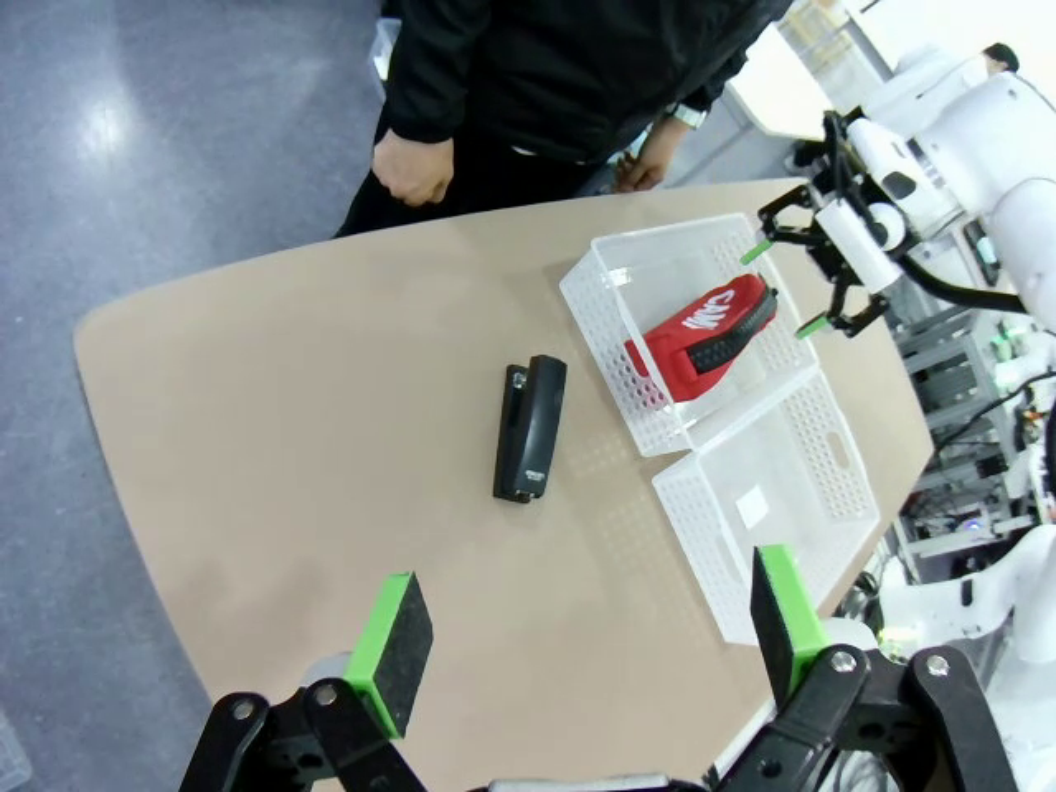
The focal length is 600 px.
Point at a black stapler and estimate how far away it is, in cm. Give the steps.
Position in the image: (533, 395)
Edges: (519, 502), (538, 355)
Size in the image = √((538 - 519)² + (502 - 355)²) = 148 px
Real size ≈ 11.8 cm
Depth = focal length × real size / size in the image = 600 × 11.8 / 148 = 47.8 cm
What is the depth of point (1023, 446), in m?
2.062
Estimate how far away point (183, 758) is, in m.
0.919
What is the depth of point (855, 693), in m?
0.081
